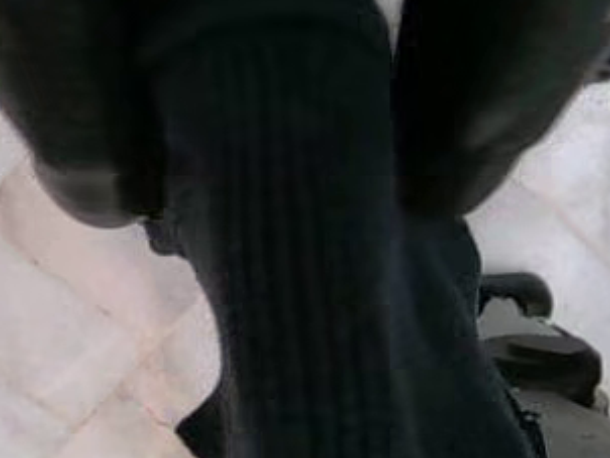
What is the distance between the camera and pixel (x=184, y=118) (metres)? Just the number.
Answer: 0.065
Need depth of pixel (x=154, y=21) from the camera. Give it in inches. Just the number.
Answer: 2.7
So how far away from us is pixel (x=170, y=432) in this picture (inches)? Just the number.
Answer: 33.0
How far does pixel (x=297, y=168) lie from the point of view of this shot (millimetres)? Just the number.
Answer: 63
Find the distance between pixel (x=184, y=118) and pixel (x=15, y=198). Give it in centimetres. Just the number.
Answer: 75.0
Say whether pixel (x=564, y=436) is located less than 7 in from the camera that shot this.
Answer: no
